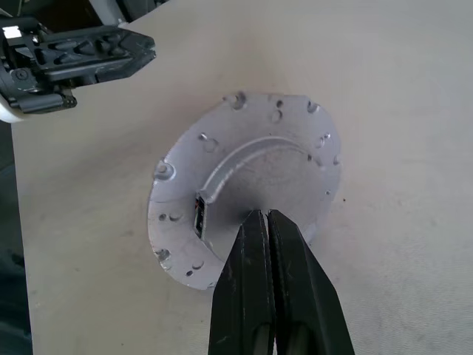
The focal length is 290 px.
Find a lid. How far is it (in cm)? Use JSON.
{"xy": [243, 177], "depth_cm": 9.9}
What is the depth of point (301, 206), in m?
0.120
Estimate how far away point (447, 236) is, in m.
0.158
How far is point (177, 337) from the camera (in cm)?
16.9
